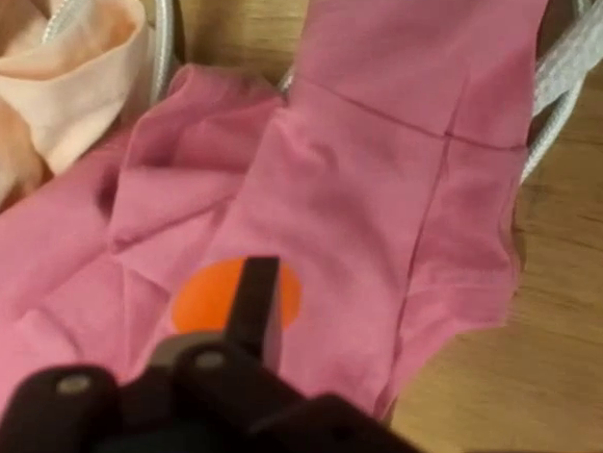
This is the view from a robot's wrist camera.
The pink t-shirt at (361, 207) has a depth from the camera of 226 millimetres.
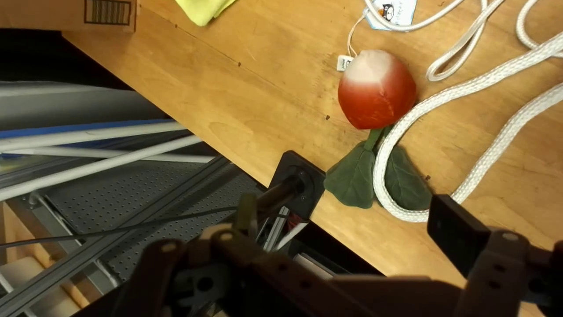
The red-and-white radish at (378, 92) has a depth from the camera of 301 millimetres.
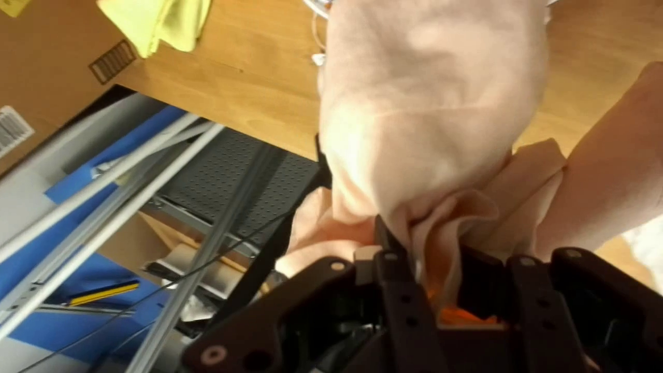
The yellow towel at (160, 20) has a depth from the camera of 452 millimetres.
